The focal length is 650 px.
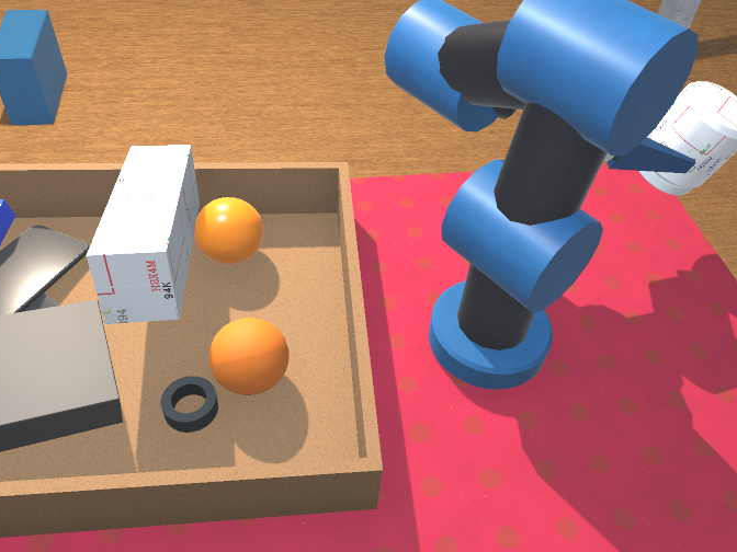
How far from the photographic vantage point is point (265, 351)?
0.60m

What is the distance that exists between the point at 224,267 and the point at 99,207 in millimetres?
177

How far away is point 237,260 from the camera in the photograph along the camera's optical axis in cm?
73.6

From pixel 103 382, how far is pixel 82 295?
207 mm

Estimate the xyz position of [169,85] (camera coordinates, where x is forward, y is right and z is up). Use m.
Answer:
(2.236, -0.673, 0.644)

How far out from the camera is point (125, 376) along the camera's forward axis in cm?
65.6

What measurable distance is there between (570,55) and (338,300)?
1.250ft

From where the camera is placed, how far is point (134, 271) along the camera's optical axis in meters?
0.56

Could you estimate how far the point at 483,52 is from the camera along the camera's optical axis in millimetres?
560

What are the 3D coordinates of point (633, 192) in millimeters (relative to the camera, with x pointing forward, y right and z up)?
(908, 371, 118)

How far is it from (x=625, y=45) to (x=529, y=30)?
72 millimetres

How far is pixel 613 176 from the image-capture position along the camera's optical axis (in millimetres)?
929

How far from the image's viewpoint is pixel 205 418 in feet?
2.02

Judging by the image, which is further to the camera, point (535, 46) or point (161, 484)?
point (161, 484)

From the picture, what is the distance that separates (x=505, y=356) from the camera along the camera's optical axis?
65.8cm

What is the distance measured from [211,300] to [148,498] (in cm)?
25.4

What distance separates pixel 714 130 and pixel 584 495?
401 mm

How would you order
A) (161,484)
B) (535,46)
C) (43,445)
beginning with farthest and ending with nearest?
(43,445), (161,484), (535,46)

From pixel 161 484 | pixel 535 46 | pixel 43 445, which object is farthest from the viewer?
pixel 43 445

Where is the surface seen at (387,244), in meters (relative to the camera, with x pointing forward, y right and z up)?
(0.808, 0.024, 0.039)

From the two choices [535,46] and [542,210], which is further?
[542,210]

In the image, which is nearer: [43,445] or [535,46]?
[535,46]

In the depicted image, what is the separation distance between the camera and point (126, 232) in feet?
1.90
